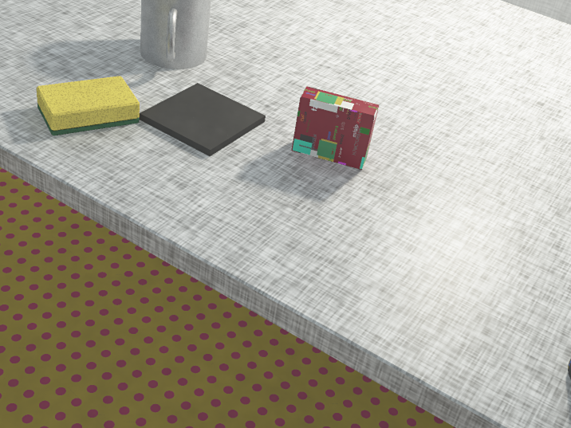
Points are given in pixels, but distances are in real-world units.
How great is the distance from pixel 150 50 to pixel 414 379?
1.843ft

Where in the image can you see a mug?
(175, 19)

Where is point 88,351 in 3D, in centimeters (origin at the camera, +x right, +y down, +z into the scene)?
(-43.3, 30.4, 174.8)

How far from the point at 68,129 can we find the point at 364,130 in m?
0.32

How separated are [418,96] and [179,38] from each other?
12.51 inches

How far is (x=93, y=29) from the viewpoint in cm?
106.8

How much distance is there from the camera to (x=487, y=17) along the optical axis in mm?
1284

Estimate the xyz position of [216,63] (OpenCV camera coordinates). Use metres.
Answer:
(-0.090, -0.197, 1.038)

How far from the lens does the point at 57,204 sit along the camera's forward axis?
213.0cm

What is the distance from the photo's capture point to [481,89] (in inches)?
42.50

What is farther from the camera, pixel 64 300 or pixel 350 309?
pixel 64 300

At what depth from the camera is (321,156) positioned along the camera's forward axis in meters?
0.89

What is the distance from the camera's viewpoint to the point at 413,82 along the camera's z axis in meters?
1.07

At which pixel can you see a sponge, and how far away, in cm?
[87, 105], 86.5 cm

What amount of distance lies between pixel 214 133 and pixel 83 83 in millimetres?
161

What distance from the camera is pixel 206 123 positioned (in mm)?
904

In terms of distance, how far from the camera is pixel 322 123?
2.840ft

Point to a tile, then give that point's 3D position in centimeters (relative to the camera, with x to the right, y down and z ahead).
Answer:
(202, 119), at (-9.5, -10.9, 91.0)

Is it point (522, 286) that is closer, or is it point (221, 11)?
point (522, 286)

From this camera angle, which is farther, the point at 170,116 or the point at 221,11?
the point at 221,11

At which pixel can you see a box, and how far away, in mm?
(334, 127), 865 mm
